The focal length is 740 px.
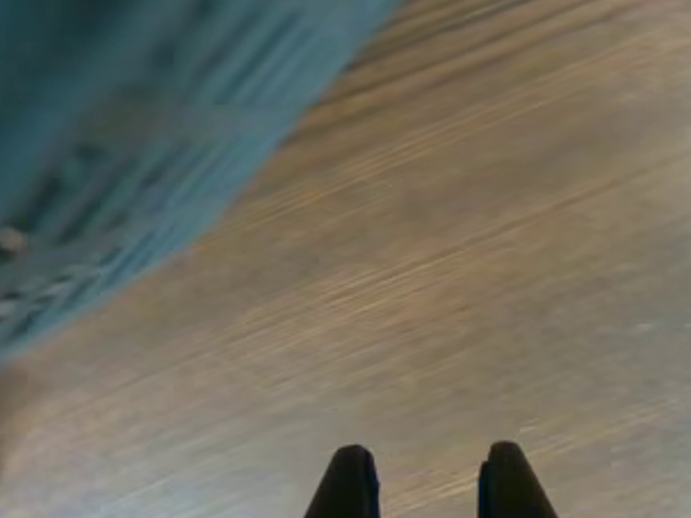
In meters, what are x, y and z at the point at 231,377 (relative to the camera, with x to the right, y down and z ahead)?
(-0.050, 0.053, 0.351)

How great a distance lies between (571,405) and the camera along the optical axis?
0.322 meters

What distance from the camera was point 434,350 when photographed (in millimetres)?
331

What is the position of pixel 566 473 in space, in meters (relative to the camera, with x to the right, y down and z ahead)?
(0.100, 0.097, 0.326)

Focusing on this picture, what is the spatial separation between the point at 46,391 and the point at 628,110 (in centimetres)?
29.2

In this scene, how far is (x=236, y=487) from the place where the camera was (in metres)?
0.358

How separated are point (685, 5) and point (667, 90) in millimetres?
36

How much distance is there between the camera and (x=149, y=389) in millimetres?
359

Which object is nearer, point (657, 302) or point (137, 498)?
point (657, 302)

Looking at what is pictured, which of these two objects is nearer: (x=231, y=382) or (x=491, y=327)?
(x=491, y=327)

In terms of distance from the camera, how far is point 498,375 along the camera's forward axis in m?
0.326

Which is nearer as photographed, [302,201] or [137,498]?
[302,201]

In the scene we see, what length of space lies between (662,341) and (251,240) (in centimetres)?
18.7

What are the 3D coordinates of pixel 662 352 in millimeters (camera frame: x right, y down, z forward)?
(139, 42, 311)

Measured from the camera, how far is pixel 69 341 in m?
0.364

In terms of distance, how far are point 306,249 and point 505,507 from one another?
0.853 feet

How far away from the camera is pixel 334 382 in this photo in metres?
0.342

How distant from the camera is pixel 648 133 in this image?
0.300 m

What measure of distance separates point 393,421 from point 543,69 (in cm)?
16.9

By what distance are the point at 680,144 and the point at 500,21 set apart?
0.308 feet

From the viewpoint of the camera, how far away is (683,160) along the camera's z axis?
29.8 cm
